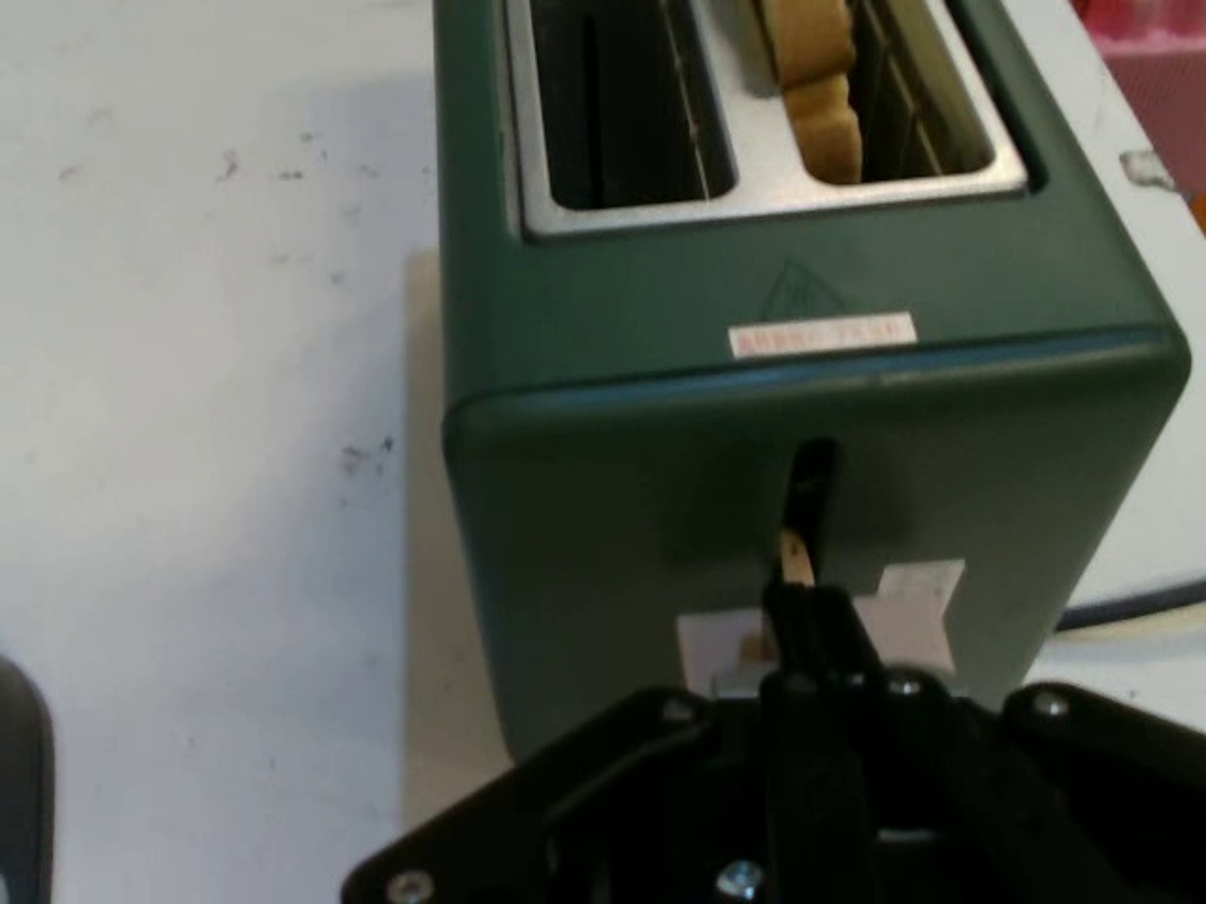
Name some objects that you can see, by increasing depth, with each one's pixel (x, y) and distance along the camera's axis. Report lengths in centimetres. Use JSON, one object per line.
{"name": "green toaster", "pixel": [673, 347], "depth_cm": 19.0}
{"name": "black cable", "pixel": [1163, 599], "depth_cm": 33.3}

